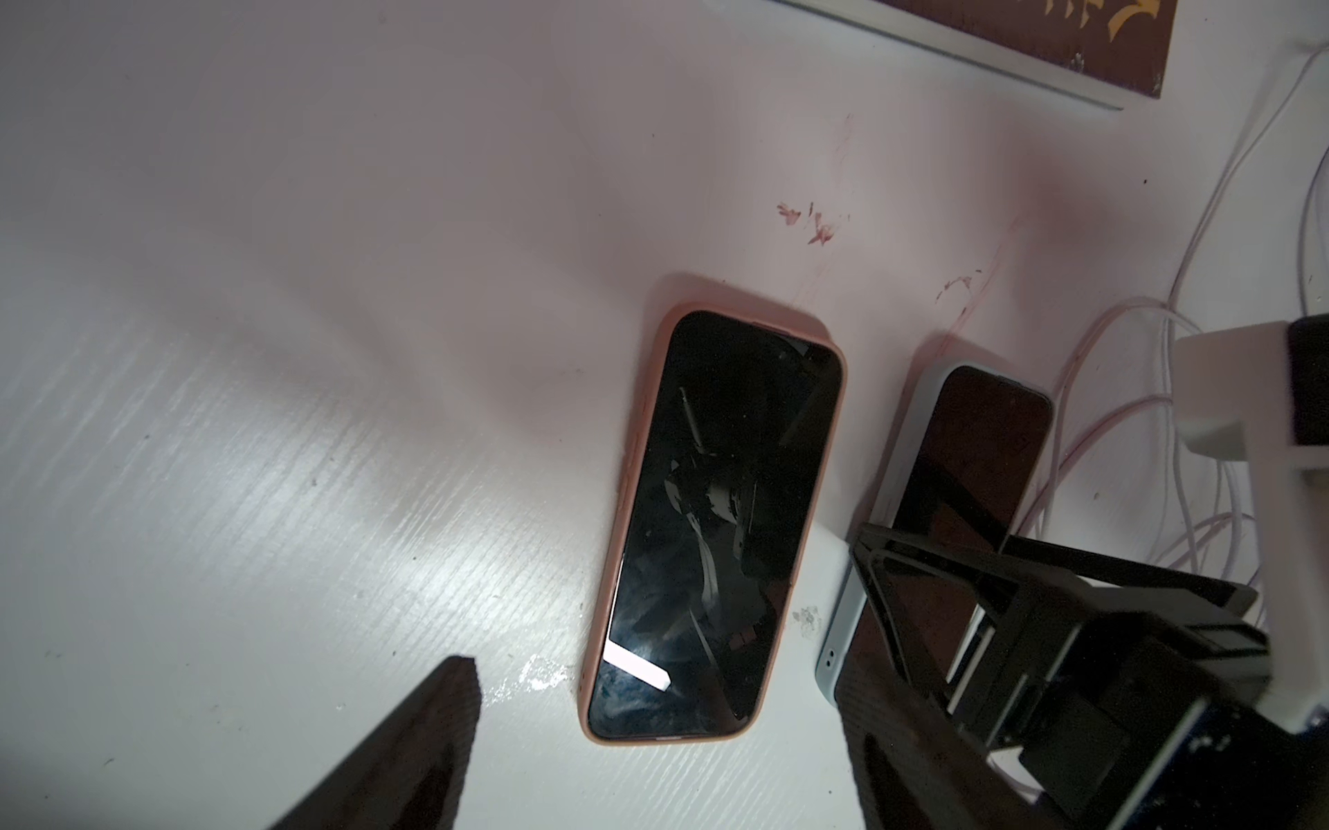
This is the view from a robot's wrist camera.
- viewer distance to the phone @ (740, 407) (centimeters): 17
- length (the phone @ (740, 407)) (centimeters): 15
